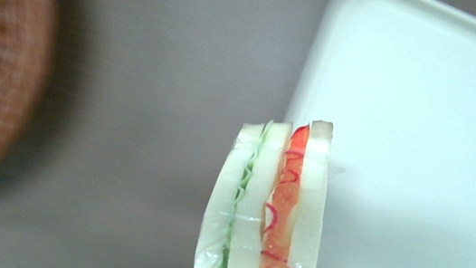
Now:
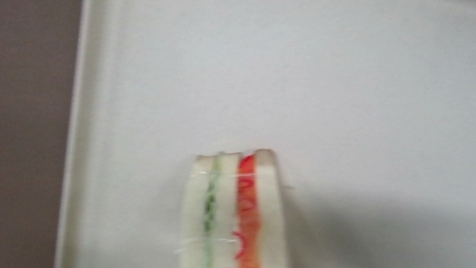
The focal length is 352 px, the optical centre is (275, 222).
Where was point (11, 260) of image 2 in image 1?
hidden
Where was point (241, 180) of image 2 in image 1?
moved
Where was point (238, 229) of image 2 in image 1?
moved
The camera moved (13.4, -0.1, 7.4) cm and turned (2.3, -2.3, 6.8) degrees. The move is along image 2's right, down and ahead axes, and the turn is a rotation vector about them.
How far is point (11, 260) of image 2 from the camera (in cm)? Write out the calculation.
In image 1: hidden, so can't triangulate
Depth ~ 23.2 cm
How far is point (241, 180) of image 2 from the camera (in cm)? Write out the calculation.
In image 1: it moved, so can't triangulate
Depth ~ 18.9 cm
